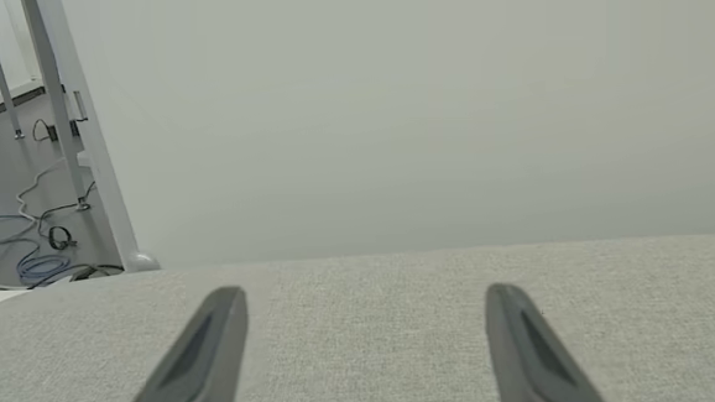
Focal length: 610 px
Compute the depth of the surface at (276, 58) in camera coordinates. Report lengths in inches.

About 26.0 in

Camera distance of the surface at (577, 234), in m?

About 0.699 m

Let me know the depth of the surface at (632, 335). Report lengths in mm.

About 334 mm

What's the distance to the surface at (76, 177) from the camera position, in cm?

About 187.1 cm

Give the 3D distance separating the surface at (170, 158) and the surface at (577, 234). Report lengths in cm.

About 48.9 cm

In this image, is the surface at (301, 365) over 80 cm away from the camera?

No

